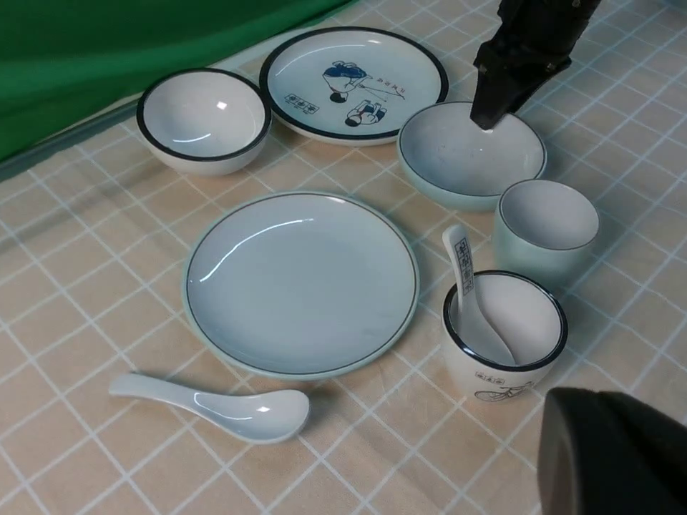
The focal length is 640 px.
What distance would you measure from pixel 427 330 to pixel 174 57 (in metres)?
0.397

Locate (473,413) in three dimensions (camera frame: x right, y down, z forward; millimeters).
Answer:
(89, 107, 443)

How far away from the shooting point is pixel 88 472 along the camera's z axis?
41.1 cm

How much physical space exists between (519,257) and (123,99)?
42.5 centimetres

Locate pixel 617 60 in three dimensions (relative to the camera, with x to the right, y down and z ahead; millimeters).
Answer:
(307, -221, 728)

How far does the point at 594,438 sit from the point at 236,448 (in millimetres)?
358

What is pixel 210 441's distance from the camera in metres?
0.426

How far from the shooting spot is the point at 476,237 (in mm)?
549

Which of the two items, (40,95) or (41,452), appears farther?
(40,95)

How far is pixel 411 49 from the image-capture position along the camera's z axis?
2.265ft

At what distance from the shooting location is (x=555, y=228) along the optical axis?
0.496 m

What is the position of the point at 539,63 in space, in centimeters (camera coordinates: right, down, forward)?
(15.9, -15.7, 52.6)

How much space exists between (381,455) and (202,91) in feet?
1.189

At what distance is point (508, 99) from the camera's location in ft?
1.820

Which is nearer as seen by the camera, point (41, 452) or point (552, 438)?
point (552, 438)

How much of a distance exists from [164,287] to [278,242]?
97 mm

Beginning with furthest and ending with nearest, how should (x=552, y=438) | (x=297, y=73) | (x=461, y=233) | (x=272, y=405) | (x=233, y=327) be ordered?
(x=297, y=73)
(x=233, y=327)
(x=272, y=405)
(x=461, y=233)
(x=552, y=438)

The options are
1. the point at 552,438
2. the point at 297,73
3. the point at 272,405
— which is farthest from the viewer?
the point at 297,73

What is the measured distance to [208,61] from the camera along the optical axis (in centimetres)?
69.7

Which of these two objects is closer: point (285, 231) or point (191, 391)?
point (191, 391)

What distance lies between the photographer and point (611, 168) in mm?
612

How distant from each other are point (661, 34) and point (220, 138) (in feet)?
1.770

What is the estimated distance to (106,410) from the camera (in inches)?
17.28
